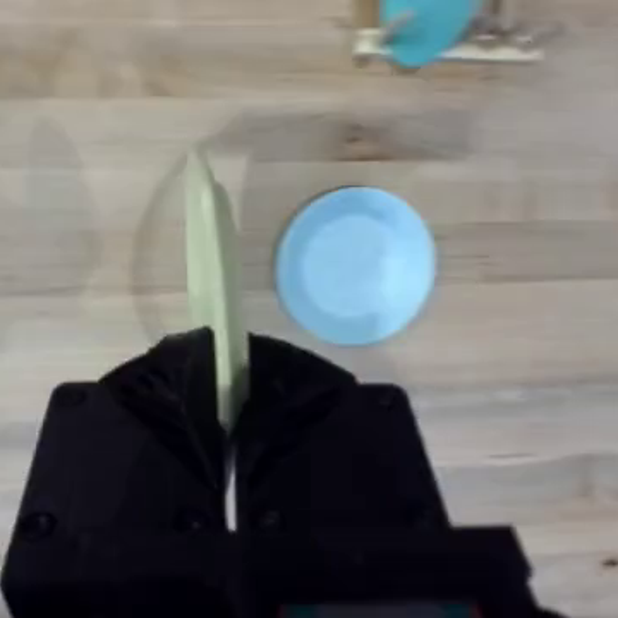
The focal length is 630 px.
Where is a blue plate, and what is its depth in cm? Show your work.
Pixel: (357, 248)
Endpoints: (299, 323), (412, 210)
Apparent span = sqrt((412 - 299)**2 + (323 - 210)**2) = 160 px
Actual span ~ 11.4 cm
Distance = focal length * actual span / apparent span = 630 * 11.4 / 160 = 44.9 cm
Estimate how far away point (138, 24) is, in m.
0.425
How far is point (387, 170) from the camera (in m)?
0.452
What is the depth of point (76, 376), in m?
0.461
